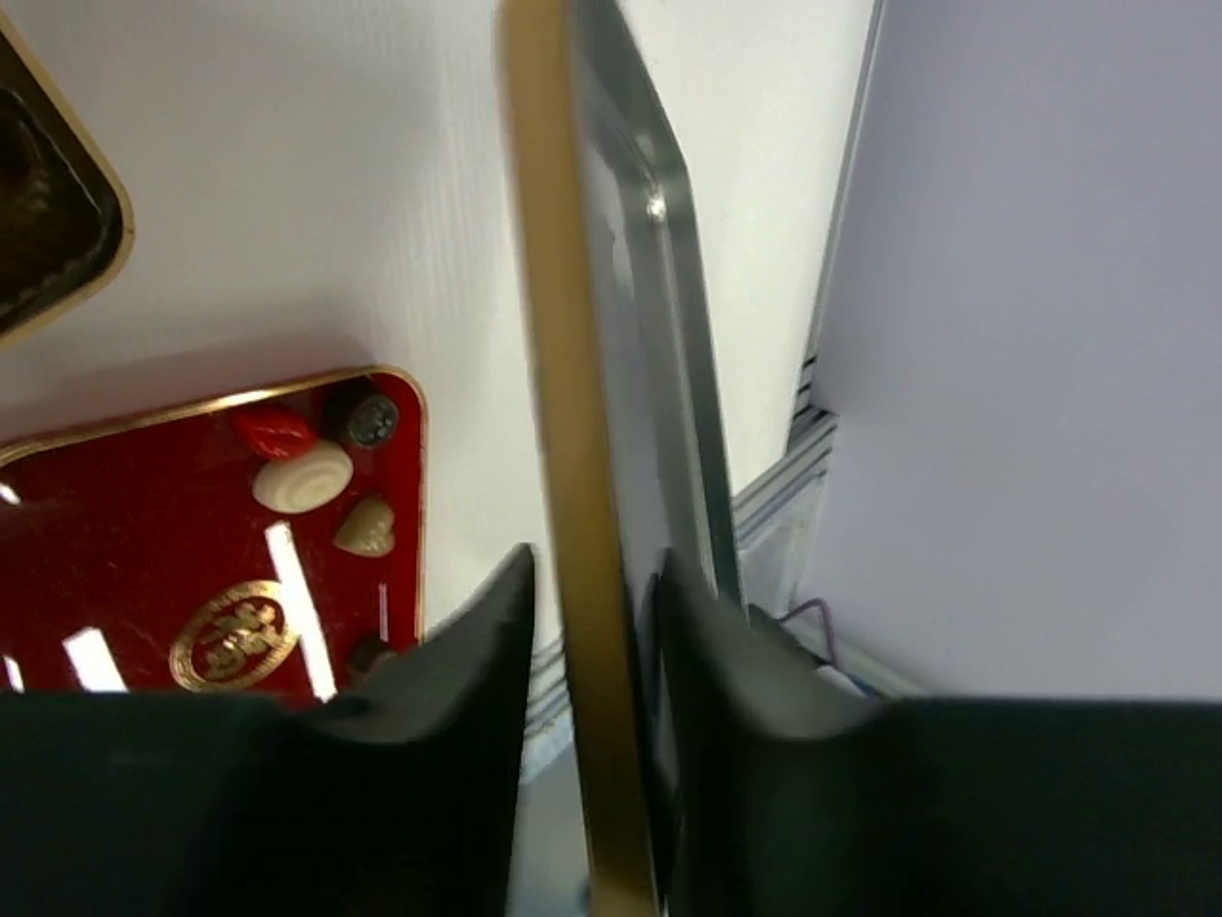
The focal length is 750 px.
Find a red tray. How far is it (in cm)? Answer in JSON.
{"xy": [146, 562], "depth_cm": 27.0}
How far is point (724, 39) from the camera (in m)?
0.40
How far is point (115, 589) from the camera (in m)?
0.27
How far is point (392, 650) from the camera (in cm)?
37.8
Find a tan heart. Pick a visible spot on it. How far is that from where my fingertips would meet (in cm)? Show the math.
Where the fingertips would meet: at (595, 555), depth ≈ 14.9 cm
Tan heart: at (367, 533), depth ≈ 33.6 cm
Ahead = object depth − fingertip depth = 33.6 − 14.9 = 18.7 cm
Right of the fingertips ≈ -10.7 cm
Down from the fingertips ≈ 1.4 cm
Straight-line distance = √(ahead² + right² + down²) = √(18.7² + (-10.7)² + 1.4²) = 21.6 cm
